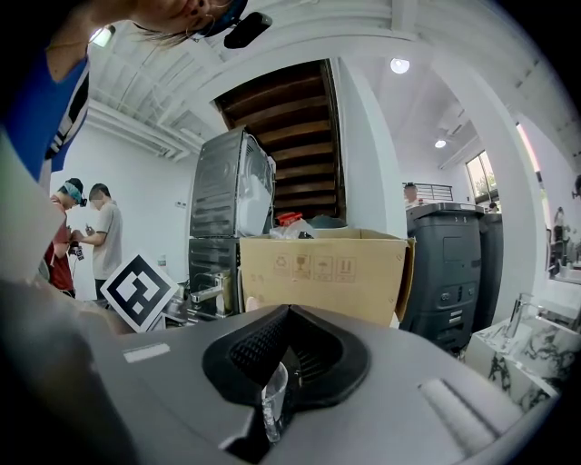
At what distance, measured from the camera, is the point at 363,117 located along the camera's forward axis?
622mm

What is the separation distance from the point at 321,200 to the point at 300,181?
486 millimetres

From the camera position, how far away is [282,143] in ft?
5.277

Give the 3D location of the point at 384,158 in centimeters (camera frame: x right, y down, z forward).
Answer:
(45.1, -36.9, 53.2)

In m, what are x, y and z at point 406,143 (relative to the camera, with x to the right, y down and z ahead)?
(1.950, -1.540, 1.643)

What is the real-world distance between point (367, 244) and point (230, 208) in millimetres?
810

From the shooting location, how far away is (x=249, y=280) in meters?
0.457

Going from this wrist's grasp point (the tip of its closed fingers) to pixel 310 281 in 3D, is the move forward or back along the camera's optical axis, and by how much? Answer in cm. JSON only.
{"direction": "forward", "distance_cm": 27.0}

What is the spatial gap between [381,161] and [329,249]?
545 mm

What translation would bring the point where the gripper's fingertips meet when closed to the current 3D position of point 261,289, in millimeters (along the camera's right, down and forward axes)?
(-90, 130, 333)

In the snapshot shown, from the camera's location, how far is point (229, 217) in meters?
0.839

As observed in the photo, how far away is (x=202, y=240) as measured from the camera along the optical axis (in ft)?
2.971

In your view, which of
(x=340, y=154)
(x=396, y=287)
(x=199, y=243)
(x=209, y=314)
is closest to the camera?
(x=396, y=287)

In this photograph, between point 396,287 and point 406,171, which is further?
point 406,171

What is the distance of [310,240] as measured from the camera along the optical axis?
0.369m

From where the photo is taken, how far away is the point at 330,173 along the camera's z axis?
5.978 ft

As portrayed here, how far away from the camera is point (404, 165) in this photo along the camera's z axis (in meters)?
1.966

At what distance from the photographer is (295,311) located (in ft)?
0.317

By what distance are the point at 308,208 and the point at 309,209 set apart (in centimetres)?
4.4

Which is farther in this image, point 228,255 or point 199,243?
point 199,243

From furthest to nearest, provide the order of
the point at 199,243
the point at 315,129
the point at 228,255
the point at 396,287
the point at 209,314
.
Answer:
the point at 315,129, the point at 199,243, the point at 228,255, the point at 209,314, the point at 396,287

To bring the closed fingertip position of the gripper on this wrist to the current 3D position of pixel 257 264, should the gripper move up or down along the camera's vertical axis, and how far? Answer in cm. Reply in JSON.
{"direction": "down", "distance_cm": 4.5}

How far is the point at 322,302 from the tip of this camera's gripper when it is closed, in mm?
316

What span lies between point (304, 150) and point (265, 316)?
194.5 cm

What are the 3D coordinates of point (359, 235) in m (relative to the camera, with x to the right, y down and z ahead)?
(0.453, 0.004, 0.851)

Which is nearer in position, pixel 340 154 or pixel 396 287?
pixel 396 287

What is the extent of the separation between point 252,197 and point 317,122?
4.287 ft
